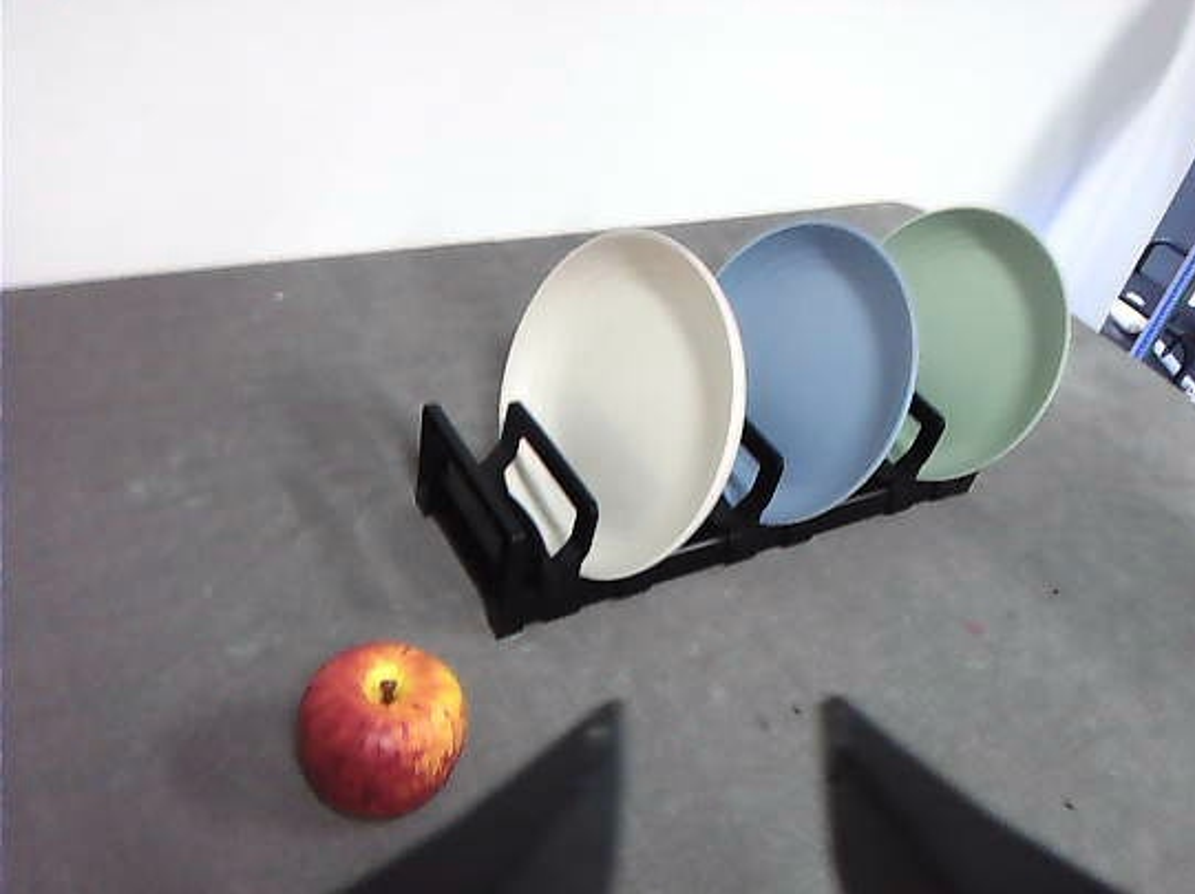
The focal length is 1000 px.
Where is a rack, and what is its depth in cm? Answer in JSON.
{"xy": [526, 583], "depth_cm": 56.9}
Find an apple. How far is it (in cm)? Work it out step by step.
Position in the image: (385, 705)
Edge pixels: (383, 641), (383, 817)
Apparent size = 817 - 641 = 176 px
Actual size ~ 8.0 cm
Depth = focal length * actual size / apparent size = 1000 * 8.0 / 176 = 45.5 cm
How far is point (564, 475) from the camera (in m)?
0.571
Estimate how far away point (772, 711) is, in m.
0.578
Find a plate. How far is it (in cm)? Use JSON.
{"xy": [626, 367], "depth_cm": 62.2}
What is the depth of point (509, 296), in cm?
83.0
